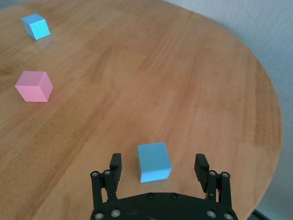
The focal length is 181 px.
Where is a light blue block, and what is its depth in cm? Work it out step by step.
Position in the image: (154, 161)
Edge pixels: (153, 143), (156, 180)
Size in pixels = √((156 - 153)² + (180 - 143)²) = 37 px
True size ≈ 4.0 cm
Distance = focal length × true size / size in pixels = 181 × 4.0 / 37 = 19.6 cm
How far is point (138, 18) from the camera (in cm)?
42.1
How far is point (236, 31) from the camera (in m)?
0.431
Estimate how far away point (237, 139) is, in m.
0.237
